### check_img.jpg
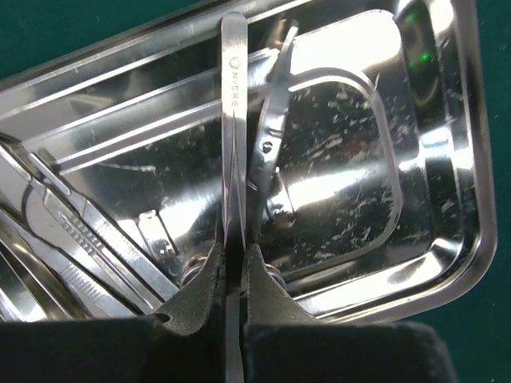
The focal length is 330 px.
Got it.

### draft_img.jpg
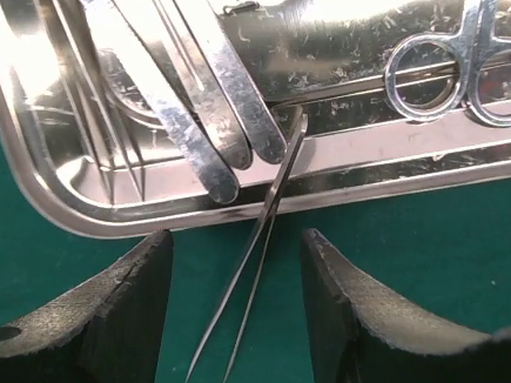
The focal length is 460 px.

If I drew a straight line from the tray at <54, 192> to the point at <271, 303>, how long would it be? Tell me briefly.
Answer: My estimate is 9.3 cm.
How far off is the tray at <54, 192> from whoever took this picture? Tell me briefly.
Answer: That's 17.2 cm.
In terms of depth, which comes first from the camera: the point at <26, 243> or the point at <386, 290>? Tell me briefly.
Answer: The point at <386, 290> is nearer.
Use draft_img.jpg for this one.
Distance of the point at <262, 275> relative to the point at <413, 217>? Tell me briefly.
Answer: Around 6.1 cm, point to point.
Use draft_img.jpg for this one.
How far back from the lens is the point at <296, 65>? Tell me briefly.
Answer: The depth is 15.0 cm.
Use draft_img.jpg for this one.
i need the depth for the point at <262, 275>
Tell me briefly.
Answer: Estimated at 17.9 cm.
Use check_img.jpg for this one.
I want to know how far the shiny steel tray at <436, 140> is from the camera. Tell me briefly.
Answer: Roughly 14.6 cm from the viewpoint.
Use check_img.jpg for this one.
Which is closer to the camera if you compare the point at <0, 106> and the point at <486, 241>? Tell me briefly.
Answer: The point at <0, 106> is closest.
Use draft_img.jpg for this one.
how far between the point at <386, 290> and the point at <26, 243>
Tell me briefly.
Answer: It comes to 15.0 cm.
